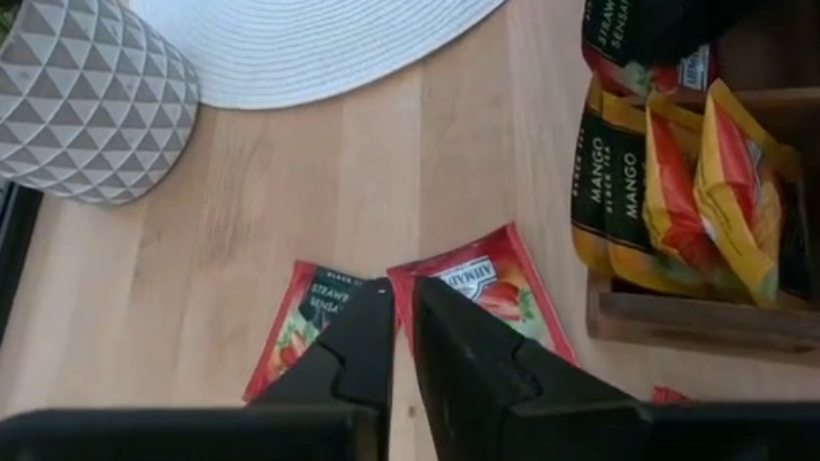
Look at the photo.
Suppose you drive the end effector forward by 5.6 cm. Would you still come up short of the red tea sachet at 485,268? Answer yes or no.
Yes.
Relative to where the hand is now, is the red tea sachet at 485,268 left or right?
Right.
